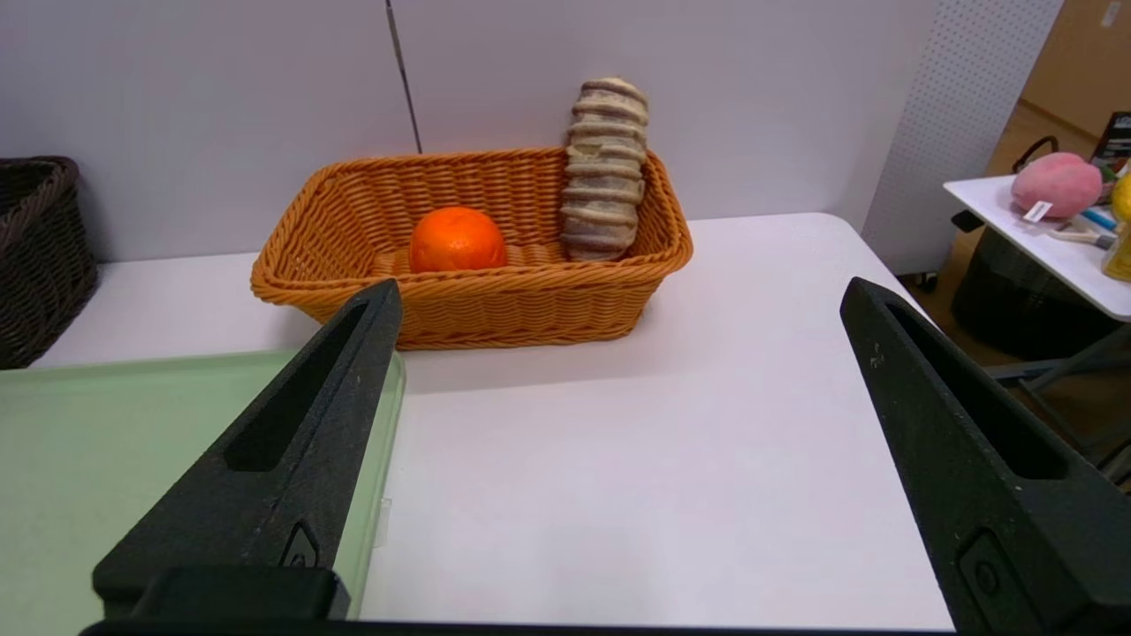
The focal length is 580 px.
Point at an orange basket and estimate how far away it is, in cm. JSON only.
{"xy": [543, 301], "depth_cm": 38.8}
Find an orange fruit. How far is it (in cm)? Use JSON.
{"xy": [457, 237], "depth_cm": 41.0}
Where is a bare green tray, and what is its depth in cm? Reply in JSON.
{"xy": [108, 427], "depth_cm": 38.9}
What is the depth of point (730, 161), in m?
0.54
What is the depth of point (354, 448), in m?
0.09
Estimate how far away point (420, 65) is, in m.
0.46
